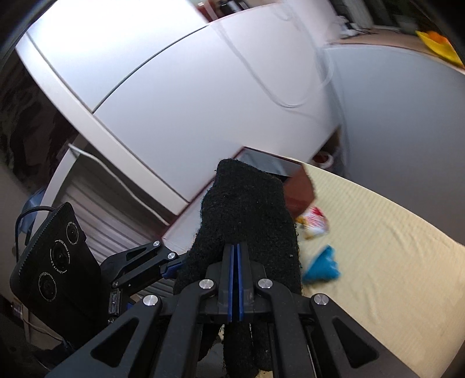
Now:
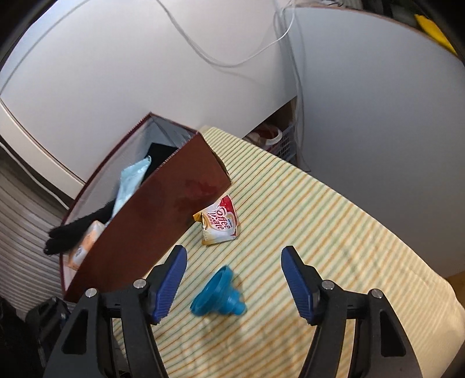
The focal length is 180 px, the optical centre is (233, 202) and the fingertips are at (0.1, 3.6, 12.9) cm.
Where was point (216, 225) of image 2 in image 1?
[313, 225]
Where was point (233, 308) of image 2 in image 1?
[334, 274]
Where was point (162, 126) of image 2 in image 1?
[254, 156]
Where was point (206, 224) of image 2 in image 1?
[307, 224]
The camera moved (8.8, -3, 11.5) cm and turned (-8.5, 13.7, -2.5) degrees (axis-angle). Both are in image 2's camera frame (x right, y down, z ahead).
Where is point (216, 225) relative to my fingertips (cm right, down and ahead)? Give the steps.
In image 1: (313, 225)
Lens distortion: too large to triangulate
Depth by eye ≈ 22.0 cm
Right of the camera = (x - centre x) × depth / focal length = (216 - 233) × 22.0 / 180 = -2.1 cm
Down from the camera = (y - centre y) × depth / focal length = (225 - 202) × 22.0 / 180 = 2.8 cm
From the fingertips = (right, down, depth) - fingertips = (-2.1, 2.8, 22.0) - (0.1, 3.6, 12.9) = (-2.2, -0.8, 9.1) cm
Would closing now pinch that exact spot? no
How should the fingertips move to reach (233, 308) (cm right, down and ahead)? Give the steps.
In image 1: (334, 274)
Lens distortion: noticeable, but triangulation still works here
Without the rotation = (334, 274) rotated by (8.5, -13.7, 2.5) degrees = (278, 242)
Shift in y = 242 - 308 = -66 px
Pixels from centre = 242 - 202 = 40 px
Depth = (focal length × move down - pixels from centre × move ahead) / shift = (180 × (-3) - 40 × 11.5) / (-66) = (-540 - 460) / (-66) = -1000 / (-66) = 15.2 cm
Right of the camera ≈ 0.0 cm
Down from the camera ≈ 10.2 cm
From the fingertips = (right, down, depth) - fingertips = (0.0, 10.2, 15.2) - (0.1, 3.6, 12.9) = (-0.1, 6.6, 2.3) cm
Would closing now pinch that exact spot? no
